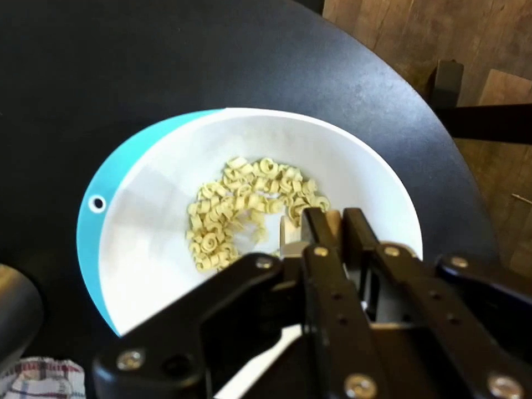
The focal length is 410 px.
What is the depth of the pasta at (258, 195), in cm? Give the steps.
True size ≈ 15.6 cm
Endpoints: (186, 237), (301, 172)
Size in the image = √((301 − 186)² + (237 − 172)²) = 132 px
Depth = focal length × true size ÷ size in the image = 410 × 15.6 ÷ 132 = 48.5 cm
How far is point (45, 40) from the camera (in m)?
0.46
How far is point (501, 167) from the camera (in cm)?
134.1
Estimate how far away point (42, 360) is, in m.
0.54
